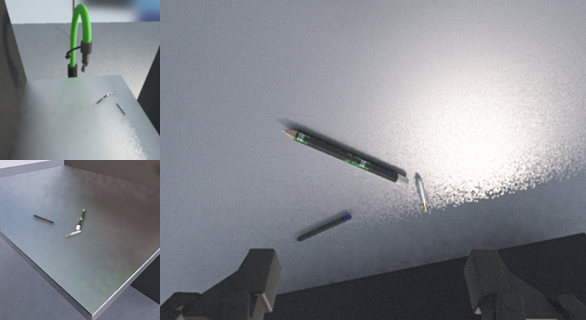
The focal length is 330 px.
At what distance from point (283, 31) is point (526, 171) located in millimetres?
284

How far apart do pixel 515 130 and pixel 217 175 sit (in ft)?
1.075

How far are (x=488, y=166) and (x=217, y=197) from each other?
32.5cm

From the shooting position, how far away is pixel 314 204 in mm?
408

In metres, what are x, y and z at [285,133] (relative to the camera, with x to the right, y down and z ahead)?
(-0.089, -0.027, 0.334)

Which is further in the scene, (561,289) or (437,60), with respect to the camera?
(561,289)

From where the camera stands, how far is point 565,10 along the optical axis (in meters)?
0.248

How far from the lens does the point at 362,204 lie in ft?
1.330

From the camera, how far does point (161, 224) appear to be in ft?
1.459

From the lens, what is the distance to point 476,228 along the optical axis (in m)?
0.430

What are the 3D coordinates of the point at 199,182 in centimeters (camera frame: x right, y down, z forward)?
(-20.7, 2.7, 38.8)

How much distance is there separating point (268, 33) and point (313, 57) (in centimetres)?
4.0

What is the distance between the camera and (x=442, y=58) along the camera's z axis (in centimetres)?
27.6

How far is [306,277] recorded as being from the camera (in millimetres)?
530

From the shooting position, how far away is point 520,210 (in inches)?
15.92

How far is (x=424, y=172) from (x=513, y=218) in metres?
0.143

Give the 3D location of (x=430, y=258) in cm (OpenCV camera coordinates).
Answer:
(8.5, 14.5, 48.3)

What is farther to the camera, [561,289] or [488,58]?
[561,289]

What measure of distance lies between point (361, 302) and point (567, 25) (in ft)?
2.395

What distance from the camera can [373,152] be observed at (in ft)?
1.141
